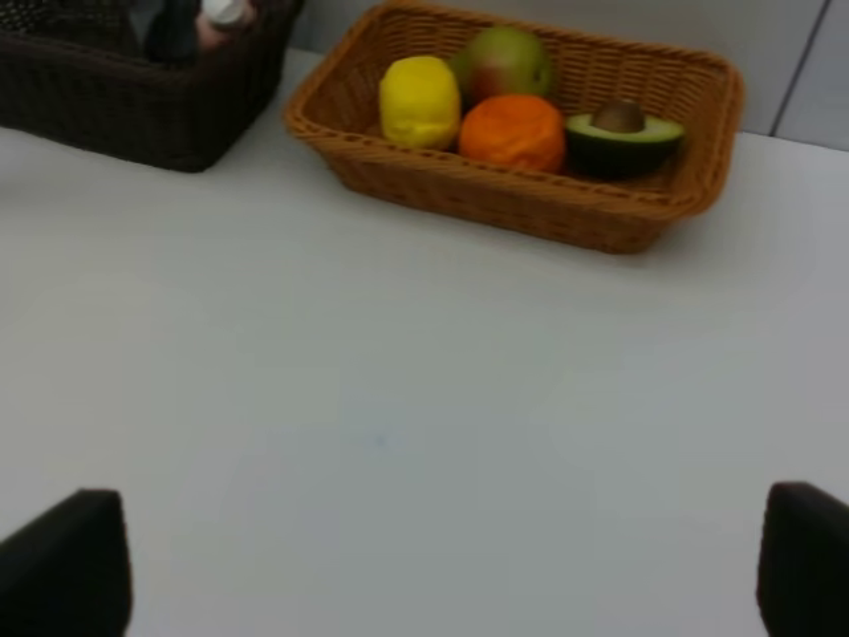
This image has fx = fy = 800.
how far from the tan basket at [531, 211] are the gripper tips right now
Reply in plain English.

Straight-line range from the fingertips to the tan basket: 17.0 inches.

